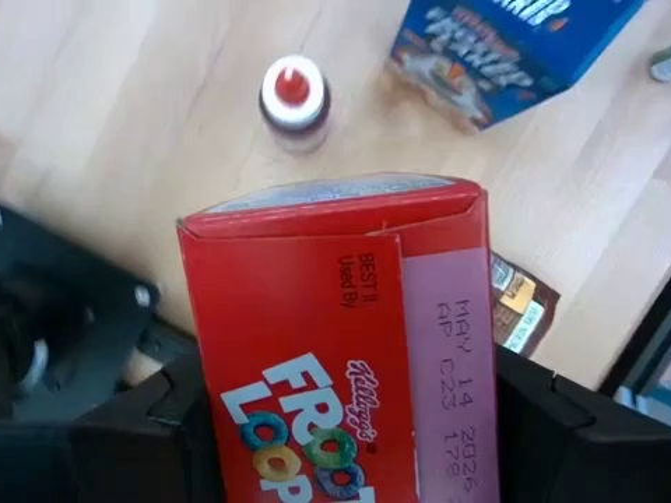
Prompt: Camera distance of the point at (550, 295) in m? Leave out the unit.
Response: 0.293

Prompt: Tell me which of the point at (352, 396) and the point at (611, 130) sits nearer to the lens.
Response: point at (352, 396)

Prompt: How far away does the point at (165, 161) sit from the point where this was shot in m? Leave out the unit.
Response: 0.290

Prompt: Let me check the distance from the point at (352, 396) to the point at (550, 295). (Unit: m) Leave out the unit.
Response: 0.262

Prompt: What's the depth to the point at (151, 161) in m? Leave out the unit.
Response: 0.290

Prompt: I'd like the distance from the camera to the point at (81, 119). (Unit: m) Leave out the unit.
Response: 0.285

Prompt: Give me the range from the camera to the point at (656, 303). (Unit: m) Leave out the unit.
Response: 0.317

Prompt: How far does the point at (81, 119) sit from the point at (165, 161) in m? Leave out the unit.
Response: 0.062

